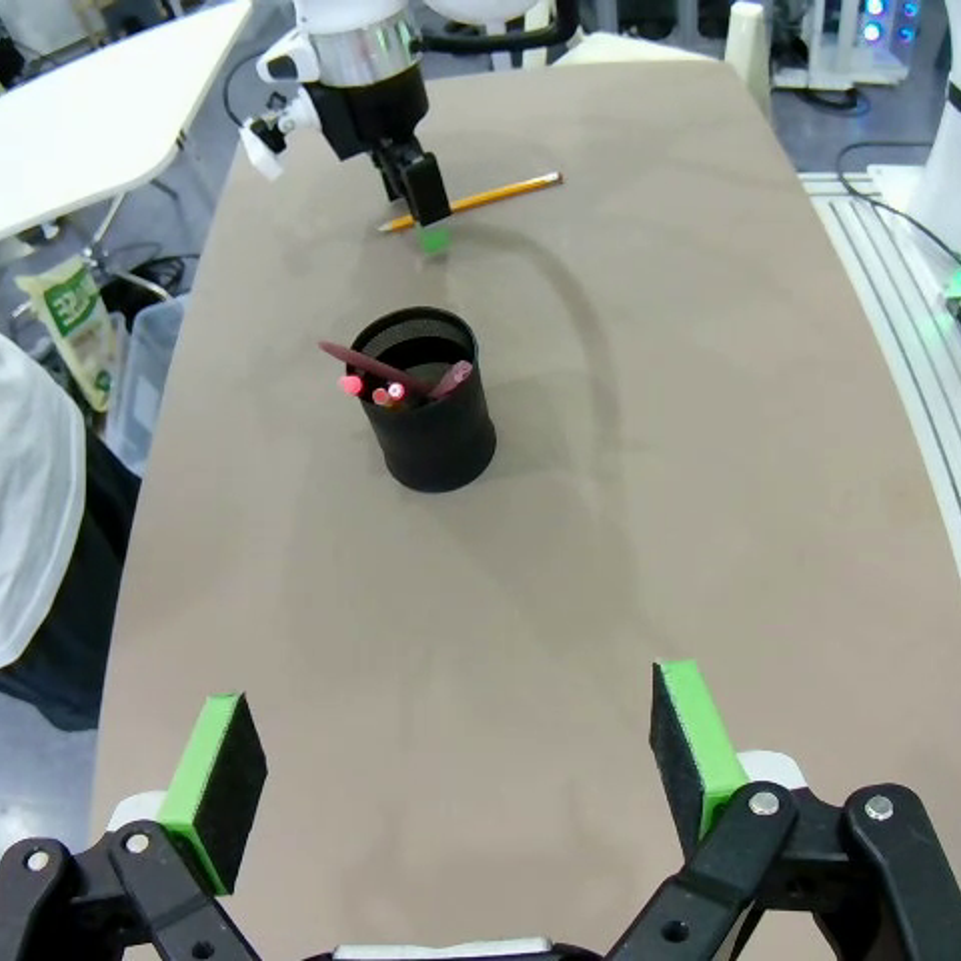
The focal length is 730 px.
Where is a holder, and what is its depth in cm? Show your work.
Pixel: (441, 443)
Edges: (396, 313), (462, 485)
Apparent size = sqrt((462 - 396)^2 + (485 - 313)^2) = 184 px
Physical size: about 12.6 cm
Distance from the camera = focal length * physical size / apparent size = 730 * 12.6 / 184 = 50.0 cm
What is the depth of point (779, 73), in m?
2.036
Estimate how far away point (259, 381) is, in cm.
59.0
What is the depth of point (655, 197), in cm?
61.7
